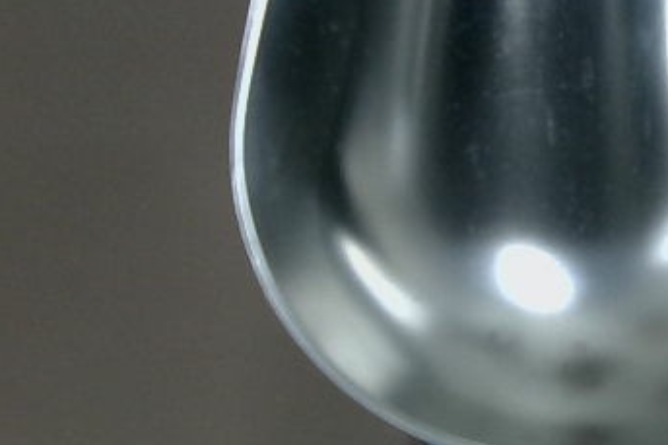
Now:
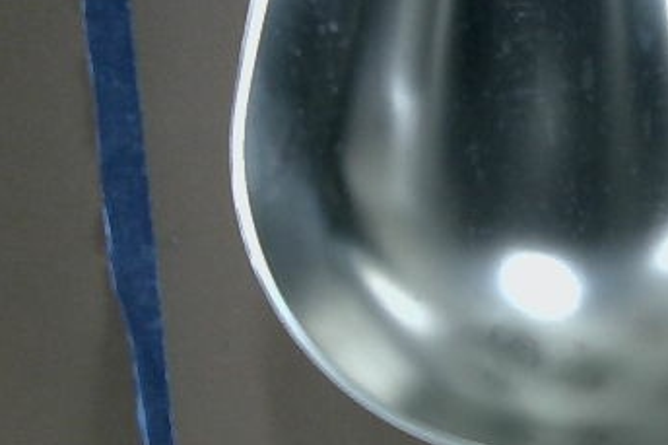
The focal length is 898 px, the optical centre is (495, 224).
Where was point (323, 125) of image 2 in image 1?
moved
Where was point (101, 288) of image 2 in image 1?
hidden
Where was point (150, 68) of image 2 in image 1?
hidden
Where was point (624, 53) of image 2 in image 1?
moved
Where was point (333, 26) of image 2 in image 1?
moved
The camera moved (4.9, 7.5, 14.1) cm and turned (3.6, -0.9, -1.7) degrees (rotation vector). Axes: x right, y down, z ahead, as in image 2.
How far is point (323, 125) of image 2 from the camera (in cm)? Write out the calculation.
Match in image 1: it moved, so can't triangulate
Depth ≈ 14.4 cm
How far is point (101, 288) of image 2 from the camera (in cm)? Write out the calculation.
Match in image 1: hidden, so can't triangulate
Depth ≈ 19.4 cm
